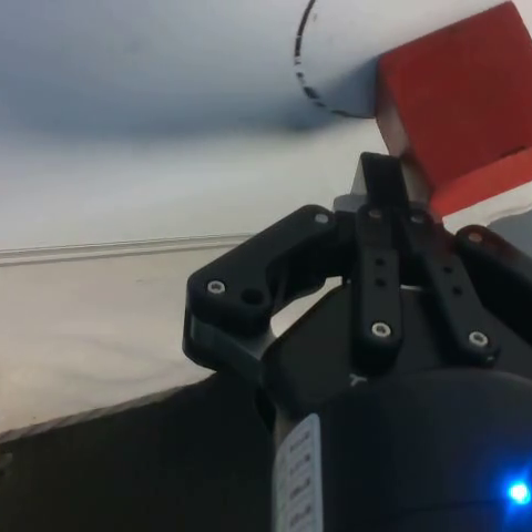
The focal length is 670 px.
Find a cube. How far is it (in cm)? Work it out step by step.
Pixel: (474, 105)
Endpoints: (446, 28), (512, 187)
Apparent size = sqrt((512 - 446)^2 + (187 - 28)^2) = 172 px
True size ≈ 5.8 cm
Distance = focal length * true size / apparent size = 670 * 5.8 / 172 = 22.6 cm
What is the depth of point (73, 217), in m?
0.281
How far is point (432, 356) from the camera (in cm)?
14.0
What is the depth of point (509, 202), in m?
0.557
